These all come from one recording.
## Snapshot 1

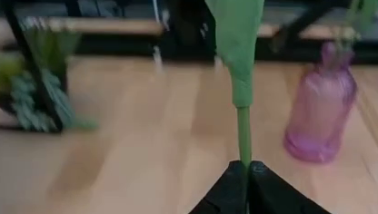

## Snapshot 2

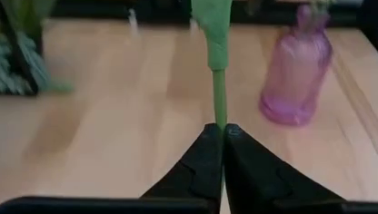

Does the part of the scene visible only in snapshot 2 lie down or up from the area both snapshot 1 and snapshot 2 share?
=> down
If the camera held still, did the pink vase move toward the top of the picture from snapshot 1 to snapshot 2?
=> yes
